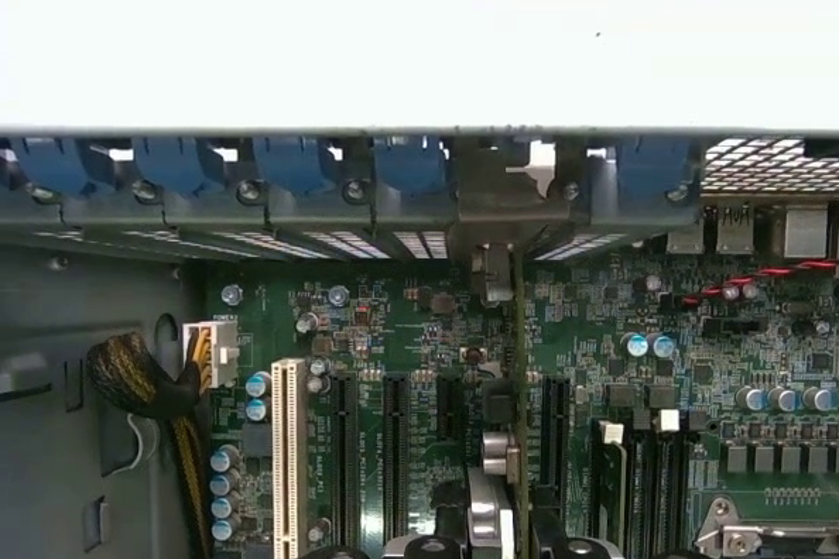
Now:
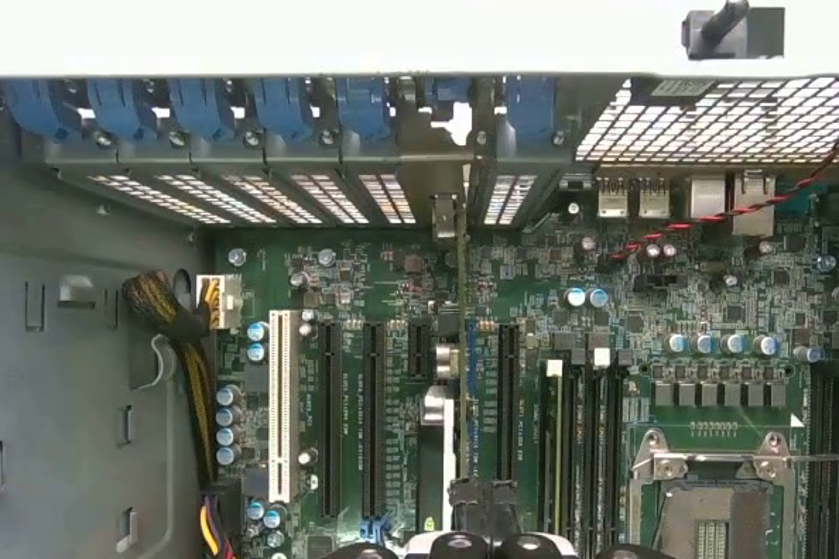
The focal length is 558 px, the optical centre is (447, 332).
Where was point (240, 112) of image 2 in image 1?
[231, 154]
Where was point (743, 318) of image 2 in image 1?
[831, 367]
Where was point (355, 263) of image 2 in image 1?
[372, 302]
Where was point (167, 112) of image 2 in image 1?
[128, 154]
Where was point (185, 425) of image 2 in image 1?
[174, 498]
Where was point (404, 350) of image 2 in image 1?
[432, 405]
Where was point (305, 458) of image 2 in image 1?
[316, 533]
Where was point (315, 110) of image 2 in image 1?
[337, 152]
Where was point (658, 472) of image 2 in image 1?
[729, 547]
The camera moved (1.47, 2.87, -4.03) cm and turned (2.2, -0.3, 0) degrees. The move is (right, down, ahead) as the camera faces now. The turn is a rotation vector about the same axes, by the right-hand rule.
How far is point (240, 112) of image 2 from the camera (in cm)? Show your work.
Match in image 1: (231, 154)
Lens distortion: small
Without the rotation = (231, 154) rotated by (-2.2, 0.3, 0) degrees = (237, 178)
Parallax in y = 178 − 112 = 66 px
Pixels from centre = 178 − 332 = -154 px
Depth = (focal length × move down − pixels from centre × move ahead) / parallax = (558 × 2.87 − (-154) × (-4.03)) / 66 = (1601.46 − 620.62) / 66 = 980.84 / 66 = 14.9 cm
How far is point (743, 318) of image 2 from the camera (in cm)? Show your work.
Match in image 1: (831, 367)
Lens distortion: small
Without the rotation = (831, 367) rotated by (-2.2, 0.3, 0) degrees = (837, 389)
Parallax in x = 837 − 743 = 94 px
Pixels from centre = 837 − 447 = 390 px
Depth = (focal length × move right − pixels from centre × move ahead) / parallax = (558 × 1.47 − 390 × (-4.03)) / 94 = (820.26 − (-1571.7)) / 94 = 2391.96 / 94 = 25.4 cm
